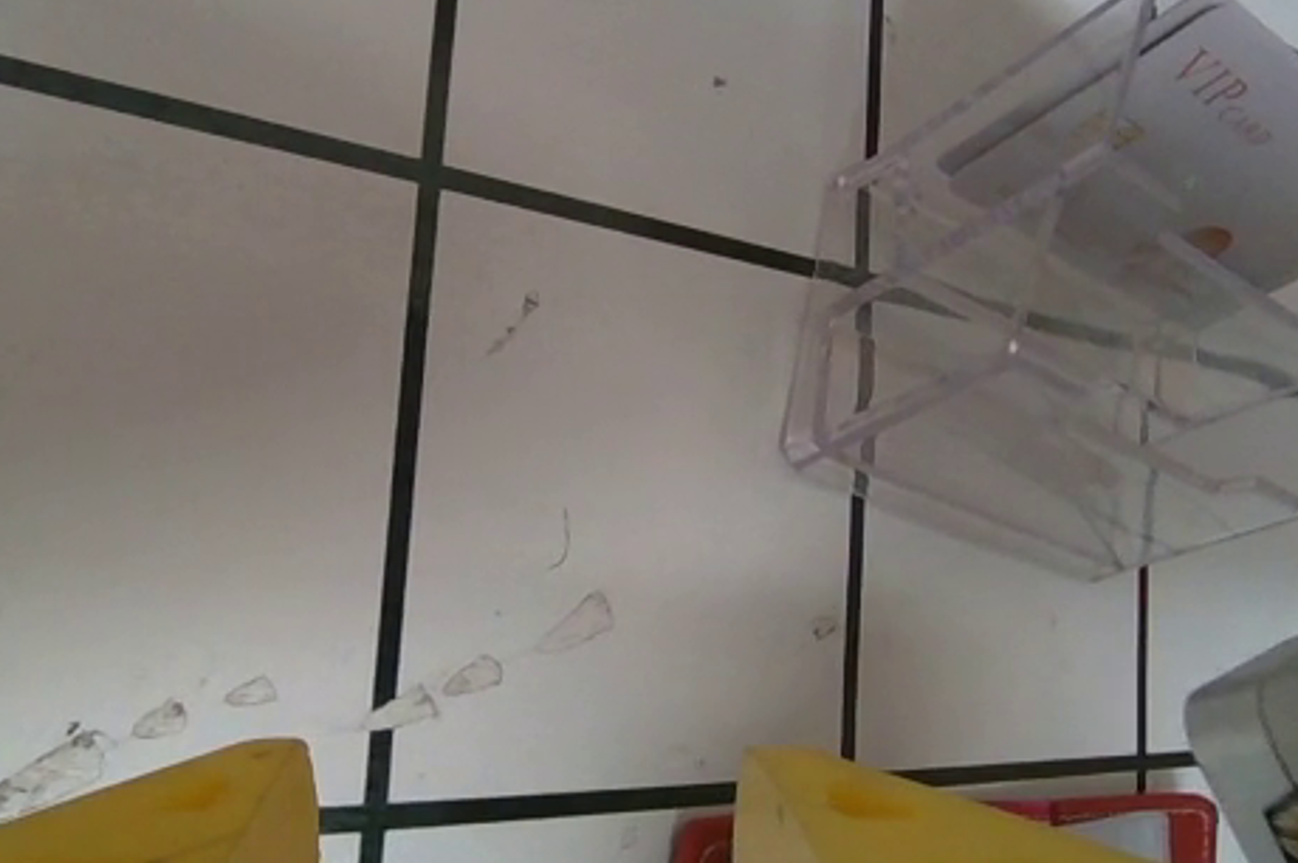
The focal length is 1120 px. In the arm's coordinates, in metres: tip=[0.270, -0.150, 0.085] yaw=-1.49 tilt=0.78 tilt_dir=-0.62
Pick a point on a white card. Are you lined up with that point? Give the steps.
White card: pixel (1279, 162)
Where the gripper would land if lowered vertically: (238, 680)
Offset right in the image ~ 0.175 m
Offset up in the image ~ 0.088 m
Image right, in the arm's axes = (cos(yaw), sin(yaw)) = (cos(-1.49), sin(-1.49)) = (0.081, -0.997)
Image up, in the arm's axes = (-sin(yaw), cos(yaw)) = (0.997, 0.081)
Move = offset right * image right + offset up * image up = 0.175 * (0.081, -0.997) + 0.088 * (0.997, 0.081) = (0.102, -0.167) m
Goal = tip + move = (0.270, -0.150) + (0.102, -0.167) = (0.372, -0.317) m
Length of the move = sqrt(0.102**2 + (-0.167)**2) = 0.196 m
Lined up (within 0.02 m)? 0.196 >= 0.02, so no
